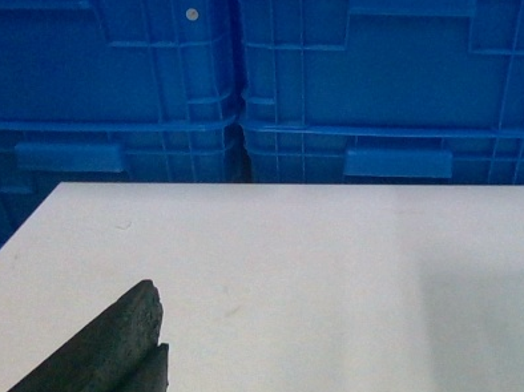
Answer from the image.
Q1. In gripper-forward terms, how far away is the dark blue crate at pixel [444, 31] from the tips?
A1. Approx. 15.6 in

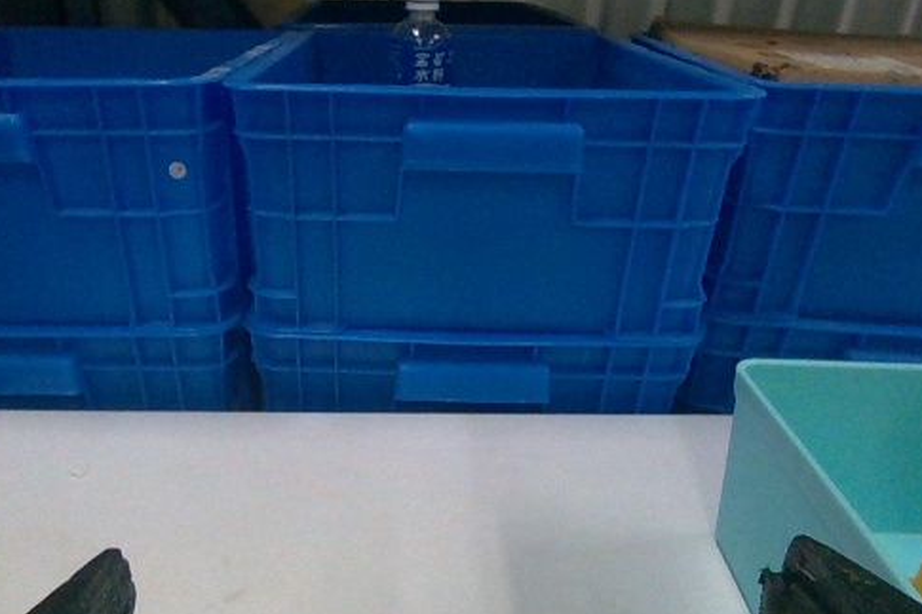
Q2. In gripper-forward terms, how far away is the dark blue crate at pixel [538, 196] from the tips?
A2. Approx. 15.6 in

